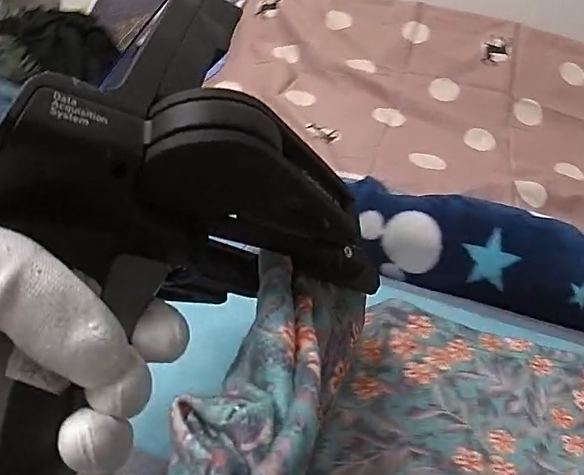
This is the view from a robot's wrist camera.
Operator: I want to know how far the garment at pixel (536, 434) is from the camera. In m, please. Digits only.
Robot: 0.247
Operator: Calculate the distance from the garment at pixel (536, 434) to the spot at (66, 175). In m, please. Digits only.
Robot: 0.269
Operator: From the camera's point of view, how much farther is the spot at (512, 72) than the spot at (398, 379)? In m, please. Digits only.
Robot: 0.777
Operator: Taking depth into account, what's the distance between the spot at (398, 379) and the spot at (398, 41)? In m, please. Digits only.
Robot: 1.046
Operator: Compute the norm of the vector from the spot at (512, 72) to the spot at (19, 314). In m, please. Digits only.
Robot: 1.197
Operator: the depth at the spot at (66, 175)? In m, please. Digits only.
Robot: 0.106
Operator: How far does the camera sit from the spot at (285, 329)? In m, please. Digits only.
Robot: 0.138
Operator: What's the camera depth reading for the spot at (19, 314)? In m, please. Digits only.
Robot: 0.096
